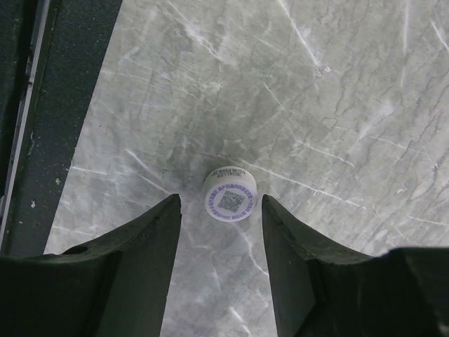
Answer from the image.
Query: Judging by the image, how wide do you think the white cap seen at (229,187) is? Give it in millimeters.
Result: 27
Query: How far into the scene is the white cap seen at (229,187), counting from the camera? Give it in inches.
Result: 5.7
